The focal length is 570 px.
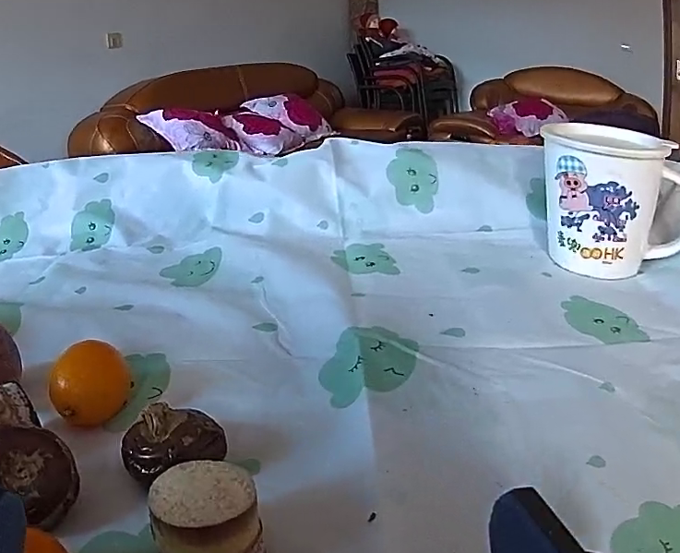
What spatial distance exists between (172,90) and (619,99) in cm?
286.3

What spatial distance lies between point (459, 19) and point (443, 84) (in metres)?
0.591

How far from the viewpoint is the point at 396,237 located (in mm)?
442

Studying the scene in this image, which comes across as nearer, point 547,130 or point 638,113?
point 547,130

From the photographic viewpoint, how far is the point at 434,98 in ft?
13.461

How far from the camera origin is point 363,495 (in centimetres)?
18.7

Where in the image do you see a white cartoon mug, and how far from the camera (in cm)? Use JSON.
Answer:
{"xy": [604, 210], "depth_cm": 35.1}

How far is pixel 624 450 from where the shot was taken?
0.206 m

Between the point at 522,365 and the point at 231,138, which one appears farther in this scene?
the point at 231,138

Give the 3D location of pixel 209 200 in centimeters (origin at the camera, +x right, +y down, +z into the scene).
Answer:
(-11.0, -6.6, 47.4)

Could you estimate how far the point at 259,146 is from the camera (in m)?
2.736

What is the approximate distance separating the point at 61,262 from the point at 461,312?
1.017ft

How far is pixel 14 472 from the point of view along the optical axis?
0.164 metres

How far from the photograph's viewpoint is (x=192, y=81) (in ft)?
9.835

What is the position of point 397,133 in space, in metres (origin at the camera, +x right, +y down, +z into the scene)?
(0.375, -0.902, 3.503)

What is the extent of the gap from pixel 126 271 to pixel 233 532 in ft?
0.974

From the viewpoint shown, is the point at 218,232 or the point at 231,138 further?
the point at 231,138

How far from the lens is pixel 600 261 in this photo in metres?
0.369
